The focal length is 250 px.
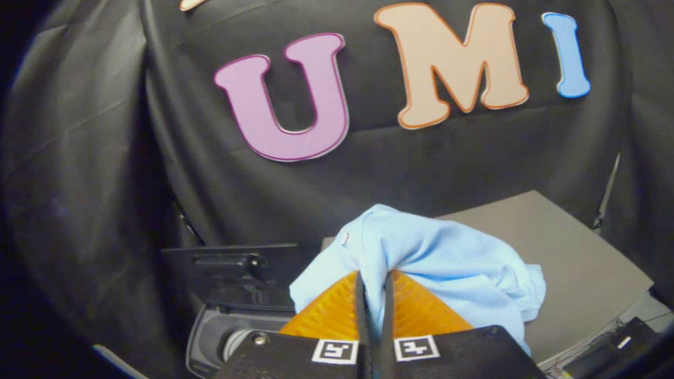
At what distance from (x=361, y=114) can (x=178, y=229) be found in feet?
1.980

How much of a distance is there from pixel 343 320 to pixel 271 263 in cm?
35.6

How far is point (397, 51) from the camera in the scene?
0.404m

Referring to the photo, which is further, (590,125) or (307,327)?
(590,125)

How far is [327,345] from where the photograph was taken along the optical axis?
0.220ft

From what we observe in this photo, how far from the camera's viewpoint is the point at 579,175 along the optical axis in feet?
1.608

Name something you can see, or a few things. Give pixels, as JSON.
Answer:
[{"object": "bunched pale-blue cotton garment", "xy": [440, 259]}]

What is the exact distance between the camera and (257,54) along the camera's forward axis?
1.448 feet

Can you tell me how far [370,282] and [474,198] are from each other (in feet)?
1.774

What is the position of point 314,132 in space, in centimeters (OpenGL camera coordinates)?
(-4.9, 13.7, -51.8)

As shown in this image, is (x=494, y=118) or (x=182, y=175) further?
(x=182, y=175)

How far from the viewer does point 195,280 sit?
1.536 feet

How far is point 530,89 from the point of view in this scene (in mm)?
407

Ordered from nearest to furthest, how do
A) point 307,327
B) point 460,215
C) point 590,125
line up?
1. point 307,327
2. point 460,215
3. point 590,125

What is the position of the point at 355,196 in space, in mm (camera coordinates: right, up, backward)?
(43, -18, -589)

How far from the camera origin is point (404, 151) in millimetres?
516

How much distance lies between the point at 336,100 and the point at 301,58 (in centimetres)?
12.4

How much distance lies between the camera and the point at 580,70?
346mm
